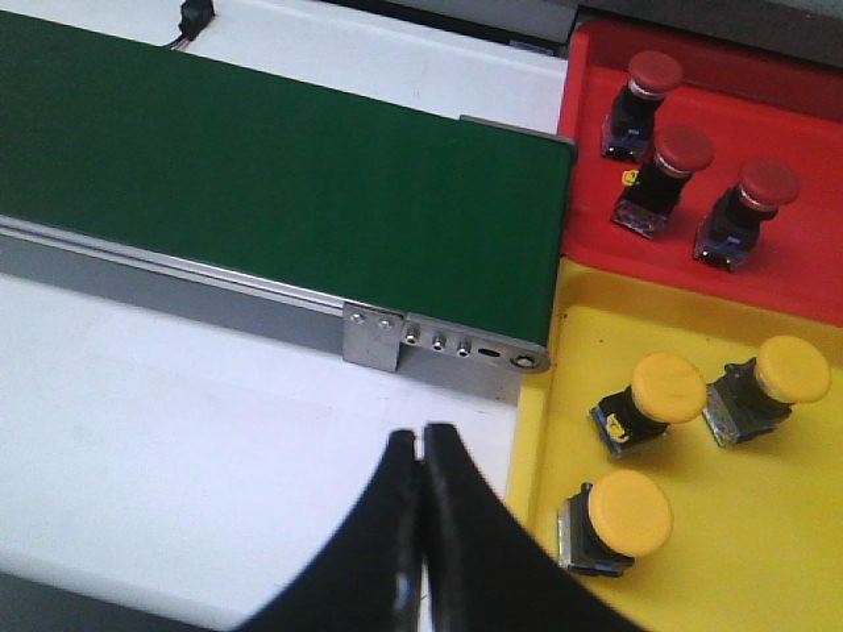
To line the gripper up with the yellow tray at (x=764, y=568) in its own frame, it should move 18.5 centimetres to the right and 19.1 centimetres down.
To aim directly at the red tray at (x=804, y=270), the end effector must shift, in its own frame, down.
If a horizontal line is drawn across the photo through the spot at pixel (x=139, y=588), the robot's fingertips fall above it.
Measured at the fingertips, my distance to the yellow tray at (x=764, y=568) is 32.5 centimetres.
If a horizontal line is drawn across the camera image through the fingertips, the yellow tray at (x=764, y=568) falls below it.
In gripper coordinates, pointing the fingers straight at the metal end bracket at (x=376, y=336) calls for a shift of 2.8 centimetres to the left and 7.6 centimetres down.
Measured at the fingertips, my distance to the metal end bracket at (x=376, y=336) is 24.9 centimetres.
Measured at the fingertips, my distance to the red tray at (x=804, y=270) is 44.6 centimetres.
